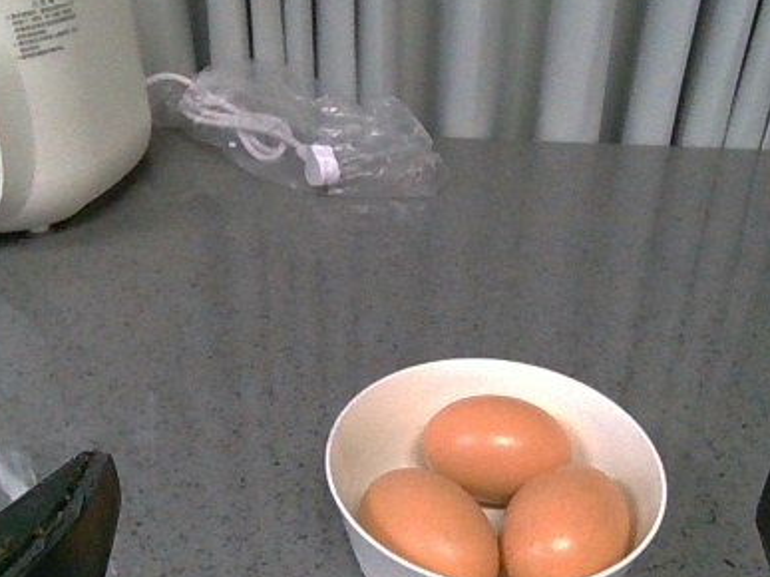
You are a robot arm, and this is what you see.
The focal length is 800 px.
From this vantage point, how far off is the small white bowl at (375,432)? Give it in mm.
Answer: 309 mm
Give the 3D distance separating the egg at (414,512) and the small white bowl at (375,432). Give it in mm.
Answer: 50 mm
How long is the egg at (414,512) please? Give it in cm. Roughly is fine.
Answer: 5 cm
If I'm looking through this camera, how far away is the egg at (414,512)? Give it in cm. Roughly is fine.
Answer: 26 cm
